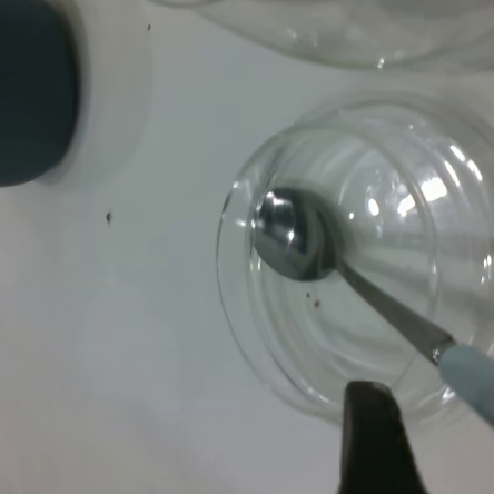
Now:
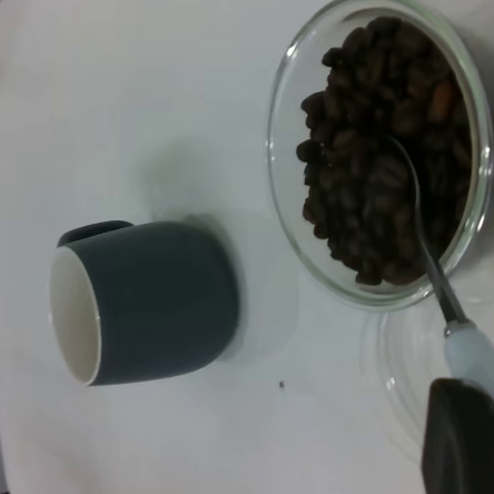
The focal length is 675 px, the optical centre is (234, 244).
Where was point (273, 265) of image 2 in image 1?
[125, 58]
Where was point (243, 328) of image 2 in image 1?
[77, 142]
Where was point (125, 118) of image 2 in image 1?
out of view
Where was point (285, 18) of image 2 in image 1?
out of view
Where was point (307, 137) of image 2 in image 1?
out of view
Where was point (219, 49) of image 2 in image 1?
out of view
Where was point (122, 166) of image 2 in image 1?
out of view
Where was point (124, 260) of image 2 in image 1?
out of view
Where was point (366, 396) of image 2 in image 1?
[202, 239]
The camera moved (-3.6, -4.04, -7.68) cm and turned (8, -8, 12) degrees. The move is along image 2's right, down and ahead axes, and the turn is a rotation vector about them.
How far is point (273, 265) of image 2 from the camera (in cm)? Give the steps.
In image 1: (125, 58)
Lens distortion: small
Without the rotation = (125, 58) rotated by (-8, 8, -12) degrees = (196, 174)
Parallax in y = 174 - 265 = -91 px
Pixels from centre = 174 - 244 = -70 px
Depth = (focal length * move down - pixels from centre * move ahead) / parallax = (675 * (-4.04) - (-70) * (-7.68)) / (-91) = (-2727 - 537.6) / (-91) = -3264.6 / (-91) = 35.9 cm
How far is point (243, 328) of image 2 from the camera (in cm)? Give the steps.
In image 1: (77, 142)
Lens distortion: small
Without the rotation = (77, 142) rotated by (-8, 8, -12) degrees = (167, 262)
Parallax in x = 167 - 243 = -76 px
Pixels from centre = 167 - 234 = -67 px
Depth = (focal length * move right - pixels from centre * move ahead) / parallax = (675 * (-3.6) - (-67) * (-7.68)) / (-76) = (-2430 - 514.56) / (-76) = -2944.56 / (-76) = 38.7 cm
